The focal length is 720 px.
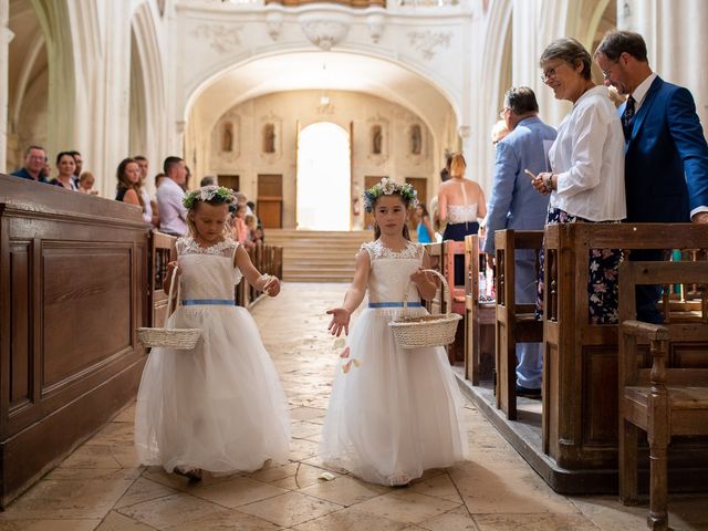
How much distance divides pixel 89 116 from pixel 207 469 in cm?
849

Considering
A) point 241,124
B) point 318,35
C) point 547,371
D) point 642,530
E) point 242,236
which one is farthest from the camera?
point 241,124

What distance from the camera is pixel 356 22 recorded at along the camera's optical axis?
16.0 meters

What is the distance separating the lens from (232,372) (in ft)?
9.41

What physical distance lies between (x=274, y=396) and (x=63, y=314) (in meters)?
1.00

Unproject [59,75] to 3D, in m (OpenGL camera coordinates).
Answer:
(-3.95, 2.54, -9.66)

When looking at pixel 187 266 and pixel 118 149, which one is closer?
pixel 187 266

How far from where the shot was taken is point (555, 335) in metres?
2.65

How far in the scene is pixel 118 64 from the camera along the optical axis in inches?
425

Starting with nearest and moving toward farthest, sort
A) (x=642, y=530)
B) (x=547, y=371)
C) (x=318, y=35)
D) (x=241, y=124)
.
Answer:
(x=642, y=530) < (x=547, y=371) < (x=318, y=35) < (x=241, y=124)

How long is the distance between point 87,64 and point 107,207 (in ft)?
23.0

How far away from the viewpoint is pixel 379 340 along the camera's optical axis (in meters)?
2.86

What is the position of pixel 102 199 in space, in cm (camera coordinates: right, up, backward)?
(-129, 34, -368)

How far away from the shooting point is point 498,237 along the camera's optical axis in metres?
3.59

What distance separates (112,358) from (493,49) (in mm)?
12118

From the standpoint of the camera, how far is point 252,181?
922 inches

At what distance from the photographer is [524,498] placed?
256cm

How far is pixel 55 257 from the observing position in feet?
10.0

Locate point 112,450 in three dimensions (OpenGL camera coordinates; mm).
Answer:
(-1072, -822, -3193)

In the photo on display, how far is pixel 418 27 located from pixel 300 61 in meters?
3.96

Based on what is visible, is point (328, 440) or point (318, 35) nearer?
point (328, 440)

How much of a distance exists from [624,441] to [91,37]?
9459 mm

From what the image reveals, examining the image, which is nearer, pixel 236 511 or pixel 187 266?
pixel 236 511
